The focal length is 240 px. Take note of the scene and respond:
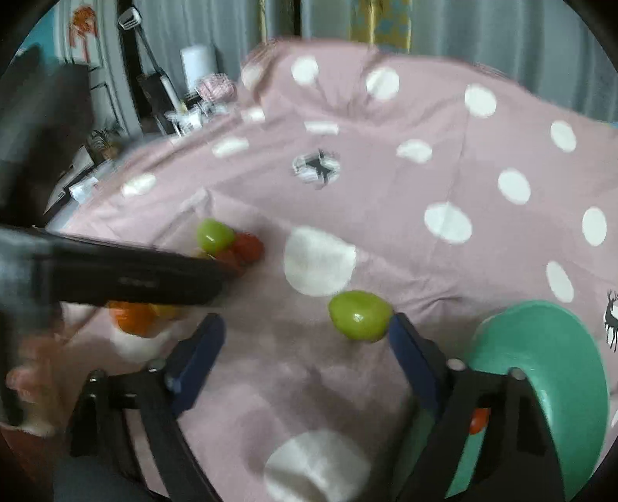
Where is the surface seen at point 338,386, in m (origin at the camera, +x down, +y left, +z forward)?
(0.095, -0.021, 0.146)

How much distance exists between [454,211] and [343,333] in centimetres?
22.6

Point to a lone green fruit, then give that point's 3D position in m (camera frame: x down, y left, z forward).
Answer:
(358,315), at (0.046, -0.035, 0.162)

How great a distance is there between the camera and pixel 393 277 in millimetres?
186

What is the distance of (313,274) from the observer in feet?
0.708

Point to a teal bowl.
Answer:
[542,309]

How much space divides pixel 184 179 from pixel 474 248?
431mm

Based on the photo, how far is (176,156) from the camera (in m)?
0.399

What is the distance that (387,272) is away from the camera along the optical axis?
188 millimetres

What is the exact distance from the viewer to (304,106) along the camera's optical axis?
1.583 feet

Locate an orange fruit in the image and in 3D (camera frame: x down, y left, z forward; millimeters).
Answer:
(132, 318), at (59, 154, 159)

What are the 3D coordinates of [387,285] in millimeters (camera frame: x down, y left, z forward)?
(29, -65, 188)

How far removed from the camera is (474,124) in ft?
1.041

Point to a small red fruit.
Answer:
[479, 421]

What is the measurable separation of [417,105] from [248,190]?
1.180 ft

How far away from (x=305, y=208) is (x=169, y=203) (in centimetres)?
20.7

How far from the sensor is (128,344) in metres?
0.167

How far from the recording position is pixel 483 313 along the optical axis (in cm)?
15.8

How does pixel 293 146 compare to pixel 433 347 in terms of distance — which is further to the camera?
pixel 293 146

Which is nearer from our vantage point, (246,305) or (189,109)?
(246,305)

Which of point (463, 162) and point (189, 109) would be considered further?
point (189, 109)
